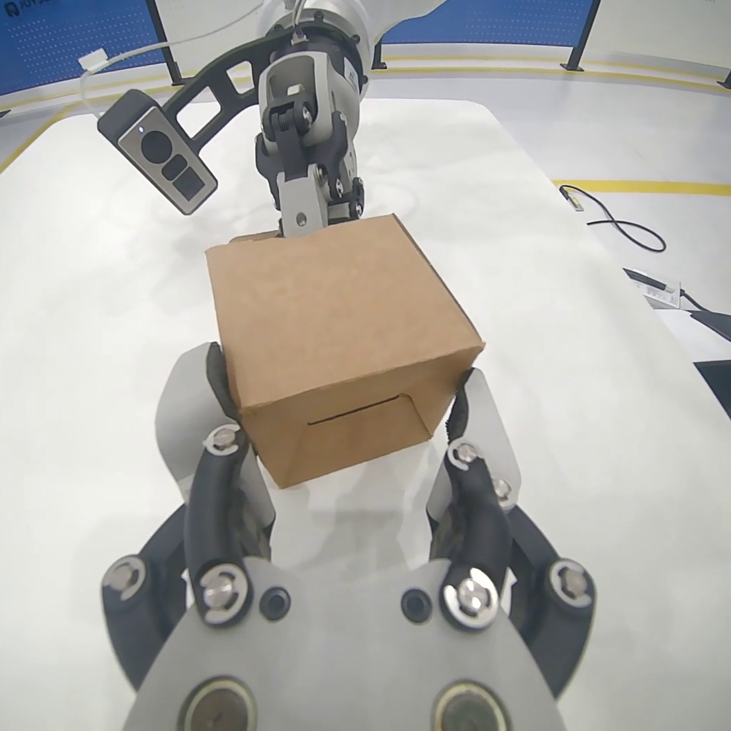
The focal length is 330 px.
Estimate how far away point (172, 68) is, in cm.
216.4
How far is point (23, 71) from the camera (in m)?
2.051
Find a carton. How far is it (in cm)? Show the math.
Location: (327, 311)
Endpoints: (227, 375), (455, 299)
Apparent size = sqrt((455 - 227)^2 + (375 - 299)^2) = 240 px
True size ≈ 8.1 cm
Depth = focal length * true size / apparent size = 330 * 8.1 / 240 = 11.1 cm
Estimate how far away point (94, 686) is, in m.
0.115
